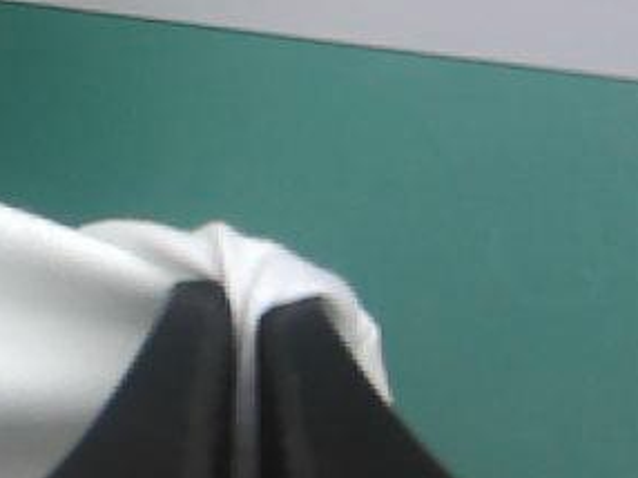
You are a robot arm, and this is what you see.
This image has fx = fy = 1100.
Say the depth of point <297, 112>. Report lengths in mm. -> 636
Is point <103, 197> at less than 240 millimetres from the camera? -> Nope.
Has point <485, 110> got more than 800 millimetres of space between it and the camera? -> Nope.
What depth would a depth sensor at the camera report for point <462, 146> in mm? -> 635
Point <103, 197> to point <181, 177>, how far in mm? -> 44
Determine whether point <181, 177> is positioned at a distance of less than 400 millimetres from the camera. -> Nope.
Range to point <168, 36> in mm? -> 655
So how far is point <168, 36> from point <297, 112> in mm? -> 95
